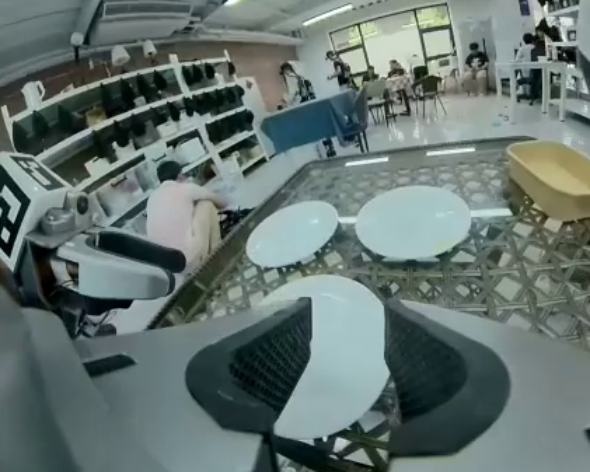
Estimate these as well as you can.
Input: Please tell me the depth of point <231, 135> as seen from the camera. Reply in plain English.
Output: The depth is 2.97 meters.
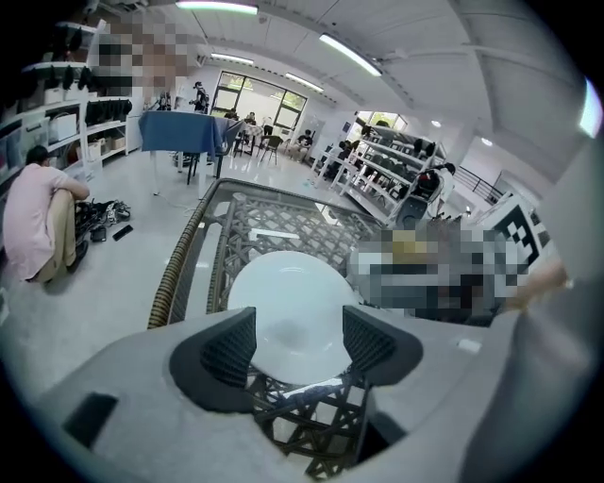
Input: Please tell me the depth of point <263, 196> as seen from the camera. Reply in plain English.
Output: The depth is 0.35 meters.
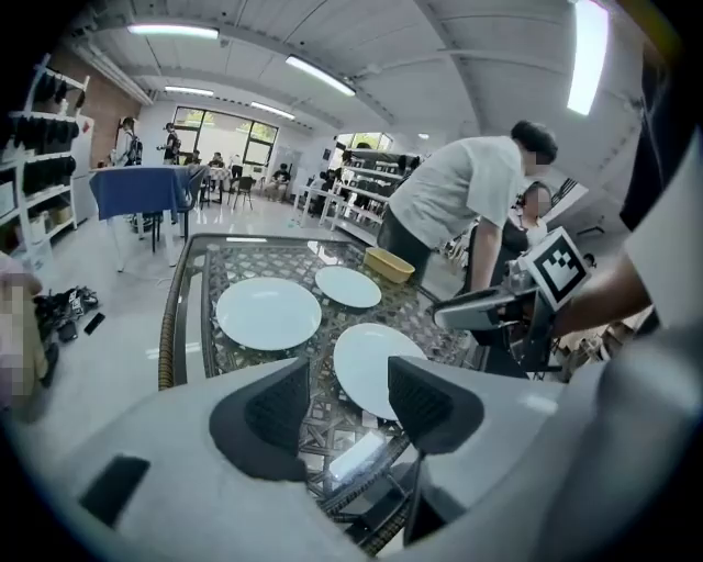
Input: Please tell me the depth of point <208, 291> as seen from the camera. Reply in plain English.
Output: The depth is 0.23 meters.
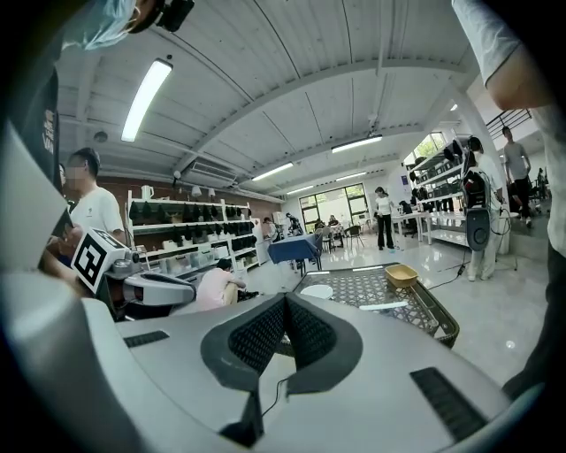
Input: Please tell me the depth of point <164, 224> as seen from the camera. Reply in plain English.
Output: The depth is 1.81 meters.
